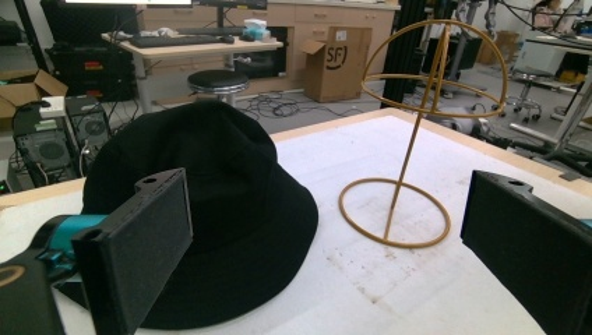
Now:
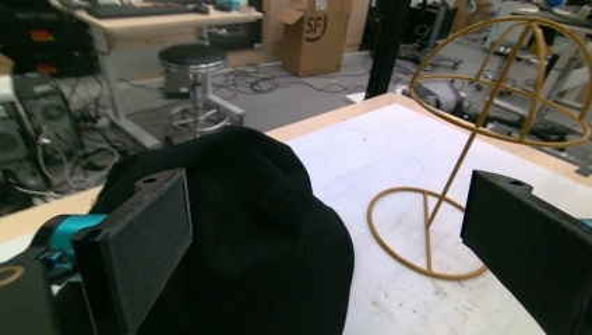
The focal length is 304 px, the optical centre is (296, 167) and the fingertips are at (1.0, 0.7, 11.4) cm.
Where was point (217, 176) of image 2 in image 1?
[194, 134]
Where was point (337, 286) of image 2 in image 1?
[295, 240]
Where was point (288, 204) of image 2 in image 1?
[246, 156]
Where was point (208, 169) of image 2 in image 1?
[185, 127]
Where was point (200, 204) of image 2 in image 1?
[179, 151]
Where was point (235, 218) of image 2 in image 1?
[205, 165]
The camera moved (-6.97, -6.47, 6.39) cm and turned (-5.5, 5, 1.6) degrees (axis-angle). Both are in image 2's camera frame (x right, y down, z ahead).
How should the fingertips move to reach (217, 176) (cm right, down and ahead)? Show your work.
In image 1: (194, 134)
Lens distortion: small
Without the rotation = (194, 134) rotated by (5.5, -5, -1.6) degrees = (160, 106)
Shift in y = 106 - 176 = -70 px
Pixels from centre = 106 - 167 = -61 px
Depth = (focal length * move down - pixels from centre * move ahead) / shift = (304 * (-6.47) - (-61) * 6.39) / (-70) = (-1966.88 - (-389.79)) / (-70) = -1577.09 / (-70) = 22.5 cm
Right of the camera = (x - centre x) * depth / focal length = (217 - 296) * 22.5 / 304 = -5.8 cm
Down from the camera = (y - centre y) * depth / focal length = (176 - 167) * 22.5 / 304 = 0.7 cm
Offset = (right, down, depth) - fingertips = (-5.8, 0.7, 22.5) - (1.0, 0.7, 11.4) = (-6.8, 0.0, 11.1) cm
Between the fingers? no
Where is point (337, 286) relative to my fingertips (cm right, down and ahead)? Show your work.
In image 1: (295, 240)
Lens distortion: small
Without the rotation = (295, 240) rotated by (5.5, -5, -1.6) degrees = (270, 210)
Shift in y = 210 - 286 = -76 px
Pixels from centre = 210 - 167 = 43 px
Depth = (focal length * move down - pixels from centre * move ahead) / shift = (304 * (-6.47) - 43 * 6.39) / (-76) = (-1966.88 - 274.77) / (-76) = -2241.65 / (-76) = 29.5 cm
Right of the camera = (x - centre x) * depth / focal length = (337 - 296) * 29.5 / 304 = 4.0 cm
Down from the camera = (y - centre y) * depth / focal length = (286 - 167) * 29.5 / 304 = 11.5 cm
Offset = (right, down, depth) - fingertips = (4.0, 11.5, 29.5) - (1.0, 0.7, 11.4) = (3.0, 10.8, 18.1) cm
Between the fingers? no
